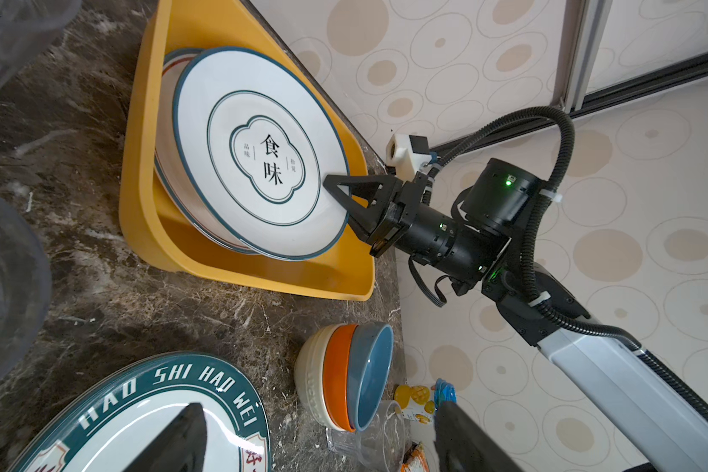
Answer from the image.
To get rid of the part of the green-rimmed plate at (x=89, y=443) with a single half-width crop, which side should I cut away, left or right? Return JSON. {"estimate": "left"}
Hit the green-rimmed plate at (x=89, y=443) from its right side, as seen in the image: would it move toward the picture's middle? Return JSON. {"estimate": "no"}
